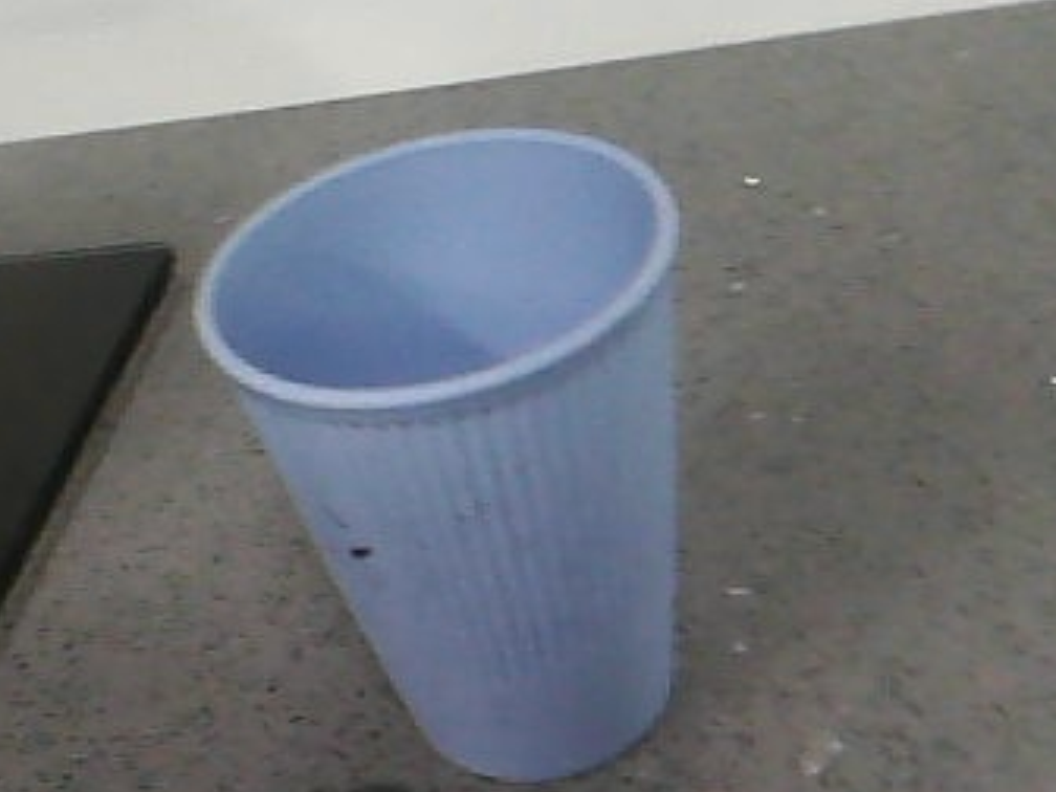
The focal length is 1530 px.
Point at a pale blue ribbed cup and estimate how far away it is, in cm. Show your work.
Location: (441, 322)
Opposite edges: (433, 739), (437, 136)
Size in the image = sqrt((437 - 433)^2 + (739 - 136)^2) = 603 px
True size: about 11.7 cm
Distance = focal length * true size / size in the image = 1530 * 11.7 / 603 = 29.7 cm
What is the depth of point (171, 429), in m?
0.436
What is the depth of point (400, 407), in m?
0.231
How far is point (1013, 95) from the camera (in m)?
0.455
